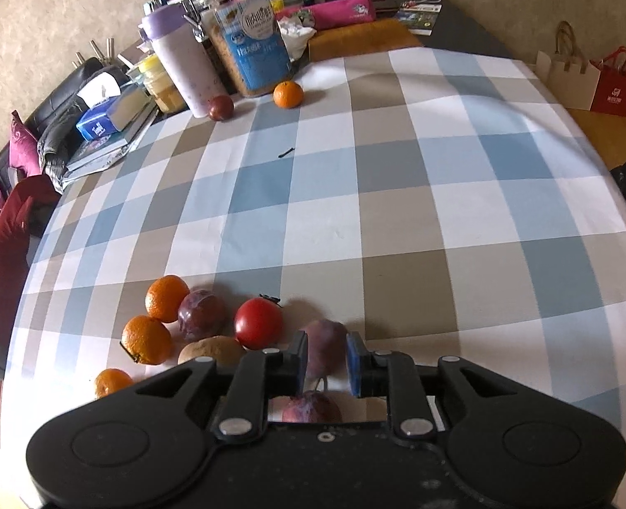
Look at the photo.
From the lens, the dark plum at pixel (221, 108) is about 37.3 cm away.
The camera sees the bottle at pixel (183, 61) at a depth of 33.8 cm.
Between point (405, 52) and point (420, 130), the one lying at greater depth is point (405, 52).
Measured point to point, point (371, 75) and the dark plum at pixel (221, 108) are 20.3 cm apart.
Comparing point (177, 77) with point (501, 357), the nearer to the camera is point (501, 357).
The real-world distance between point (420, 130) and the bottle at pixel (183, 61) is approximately 32.6 cm.
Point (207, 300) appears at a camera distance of 21.8 cm.
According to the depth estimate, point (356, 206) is 25.8 cm from the camera.
